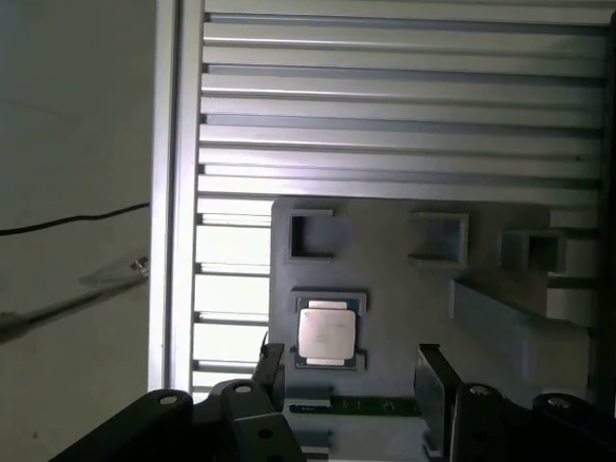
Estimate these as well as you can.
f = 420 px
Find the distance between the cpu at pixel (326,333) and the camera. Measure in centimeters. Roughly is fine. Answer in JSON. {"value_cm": 31}
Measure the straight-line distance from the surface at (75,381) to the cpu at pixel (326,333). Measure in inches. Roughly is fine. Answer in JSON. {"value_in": 46}
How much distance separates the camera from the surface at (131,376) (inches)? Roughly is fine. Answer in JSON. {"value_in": 47}
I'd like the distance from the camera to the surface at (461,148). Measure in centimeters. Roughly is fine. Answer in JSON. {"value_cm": 32}
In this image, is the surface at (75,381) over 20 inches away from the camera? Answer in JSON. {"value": true}
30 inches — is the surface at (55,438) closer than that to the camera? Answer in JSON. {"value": false}
